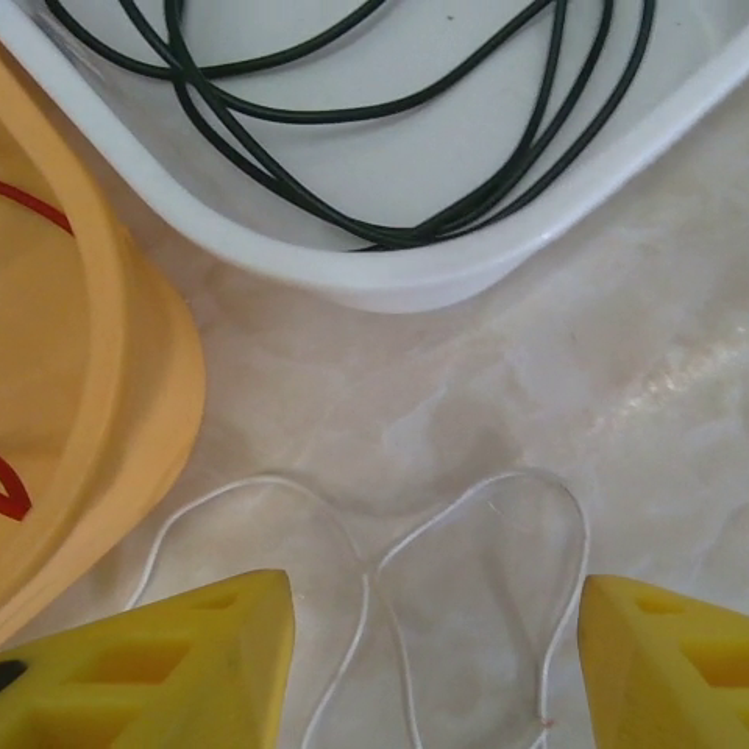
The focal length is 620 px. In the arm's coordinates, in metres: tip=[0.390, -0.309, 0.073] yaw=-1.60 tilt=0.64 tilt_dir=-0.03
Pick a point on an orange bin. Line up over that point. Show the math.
Orange bin: at (114, 359)
Where the gripper would land: (434, 563)
Offset right in the picture: about -0.048 m
Offset up in the picture: about 0.036 m
Picture right, in the arm's axes = (cos(yaw), sin(yaw)) = (cos(-1.60), sin(-1.60)) = (-0.029, -1.000)
Picture up, in the arm's axes = (-sin(yaw), cos(yaw)) = (1.000, -0.029)
Move = offset right * picture right + offset up * picture up = -0.048 * (-0.029, -1.000) + 0.036 * (1.000, -0.029) = (0.037, 0.047) m
Goal = tip + move = (0.390, -0.309) + (0.037, 0.047) = (0.427, -0.262) m
Distance to move = sqrt(0.037^2 + 0.047^2) = 0.060 m
Lined up before the move (within 0.02 m)? 0.060 >= 0.02, so no
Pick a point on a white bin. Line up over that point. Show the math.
White bin: at (457, 278)
Where the gripper would land: (434, 563)
Offset right in the picture: about 0.004 m
Offset up in the picture: about 0.048 m
Picture right, in the arm's axes = (cos(yaw), sin(yaw)) = (cos(-1.60), sin(-1.60)) = (-0.029, -1.000)
Picture up, in the arm's axes = (-sin(yaw), cos(yaw)) = (1.000, -0.029)
Move = offset right * picture right + offset up * picture up = 0.004 * (-0.029, -1.000) + 0.048 * (1.000, -0.029) = (0.048, -0.005) m
Goal = tip + move = (0.390, -0.309) + (0.048, -0.005) = (0.438, -0.314) m
Distance to move = sqrt(0.048^2 + (-0.005)^2) = 0.048 m
Lined up before the move (within 0.02 m)? 0.048 >= 0.02, so no
